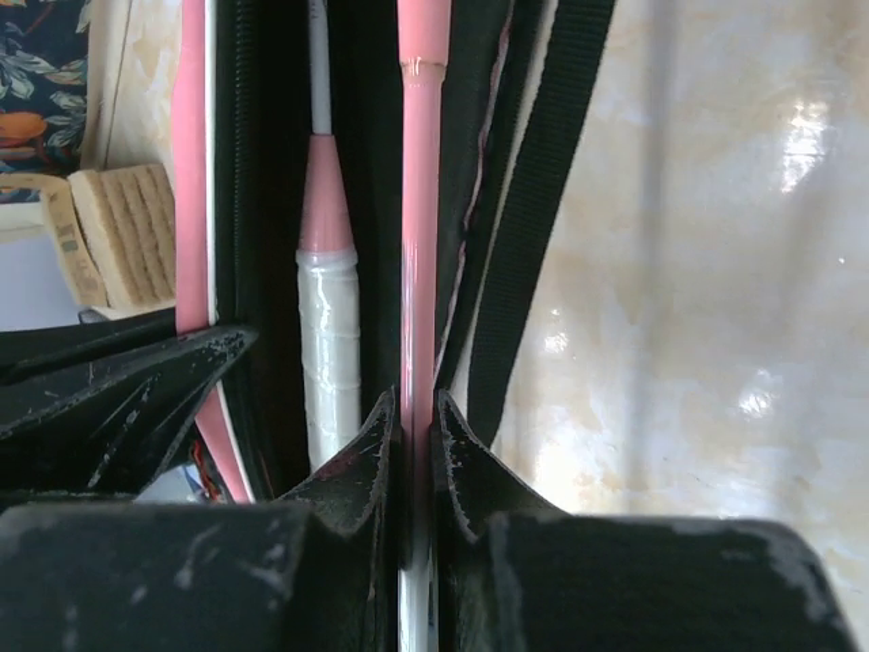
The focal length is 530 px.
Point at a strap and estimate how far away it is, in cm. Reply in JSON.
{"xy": [580, 26], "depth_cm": 15.3}
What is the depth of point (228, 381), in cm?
21.0
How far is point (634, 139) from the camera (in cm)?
15.4
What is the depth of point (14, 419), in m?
0.157
